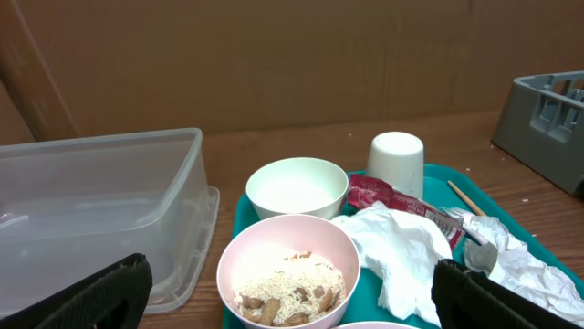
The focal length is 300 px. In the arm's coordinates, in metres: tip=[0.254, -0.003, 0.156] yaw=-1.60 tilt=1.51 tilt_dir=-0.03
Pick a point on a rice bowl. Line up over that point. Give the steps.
Rice bowl: pixel (287, 265)
Where the gripper would land: below the picture
Offset right in the picture ≈ -0.015 m
Offset up in the picture ≈ 0.135 m
Picture right, in the arm's axes = (cos(yaw), sin(yaw)) = (cos(-1.60), sin(-1.60)) = (-0.029, -1.000)
Picture up, in the arm's axes = (-sin(yaw), cos(yaw)) = (1.000, -0.029)
Move = offset right × picture right + offset up × picture up = -0.015 × (-0.029, -1.000) + 0.135 × (1.000, -0.029) = (0.135, 0.011) m
Goal = tip + move = (0.254, -0.003) + (0.135, 0.011) = (0.389, 0.008) m
Distance to move = √(0.135² + 0.011²) = 0.135 m
Already lined up (within 0.02 m)? 0.135 ≥ 0.02, so no
